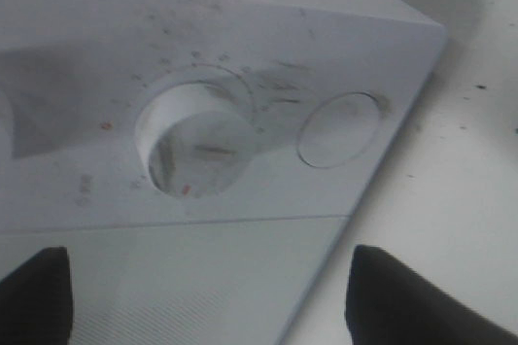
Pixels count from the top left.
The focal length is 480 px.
Input: Tell me whether the round button located at (339, 130) is above or below the gripper axis in the wrist view, and how far. Use cm.
Output: 1.4 up
Input: Is the round button located at (339, 130) located on the left relative to the gripper in this image?
Output: No.
Input: What's the forward offset of the round button located at (339, 130) from the fingertips along the tool axis? Use cm. Leave out the unit.
Output: 7.9
